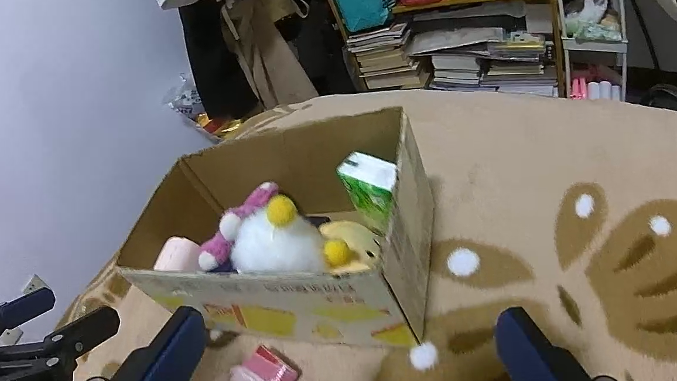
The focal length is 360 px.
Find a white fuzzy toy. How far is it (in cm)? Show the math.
Location: (275, 238)
Endpoints: (236, 234), (320, 233)
Size in the image = sqrt((320 - 236)^2 + (234 - 233)^2) = 84 px
Real size ≈ 5.0 cm
Distance = focal length * real size / size in the image = 360 * 5.0 / 84 = 21.4 cm
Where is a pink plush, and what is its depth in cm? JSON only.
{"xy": [213, 251], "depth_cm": 27.8}
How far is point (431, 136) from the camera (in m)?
0.429
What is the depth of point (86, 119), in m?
0.970
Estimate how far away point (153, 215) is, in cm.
31.4
